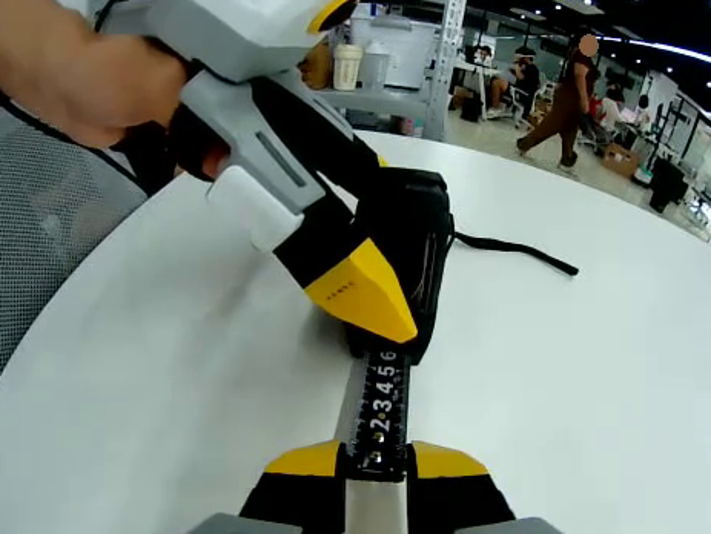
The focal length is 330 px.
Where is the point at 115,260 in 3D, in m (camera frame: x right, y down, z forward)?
(-0.207, -0.010, 0.225)

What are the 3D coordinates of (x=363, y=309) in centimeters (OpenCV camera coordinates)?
(0.3, 1.6, 12.2)

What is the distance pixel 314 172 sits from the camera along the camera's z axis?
4.50 inches

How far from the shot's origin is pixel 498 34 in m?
3.973

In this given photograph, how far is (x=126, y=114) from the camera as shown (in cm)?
9.1

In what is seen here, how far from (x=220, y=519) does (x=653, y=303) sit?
372mm

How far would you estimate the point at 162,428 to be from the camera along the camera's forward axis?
0.426ft

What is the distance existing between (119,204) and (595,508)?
0.468 m

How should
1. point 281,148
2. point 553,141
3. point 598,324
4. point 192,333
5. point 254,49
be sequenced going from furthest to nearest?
point 553,141
point 598,324
point 192,333
point 281,148
point 254,49

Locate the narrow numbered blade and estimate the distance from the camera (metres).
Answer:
[378, 399], 0.130 metres

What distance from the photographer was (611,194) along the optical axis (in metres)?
2.489

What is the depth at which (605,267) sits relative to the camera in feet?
0.845

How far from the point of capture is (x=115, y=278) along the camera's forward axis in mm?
208

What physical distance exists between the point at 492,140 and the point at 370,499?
3568mm

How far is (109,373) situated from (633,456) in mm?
325

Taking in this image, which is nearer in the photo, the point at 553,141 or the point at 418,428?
the point at 418,428

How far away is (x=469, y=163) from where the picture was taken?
0.410m
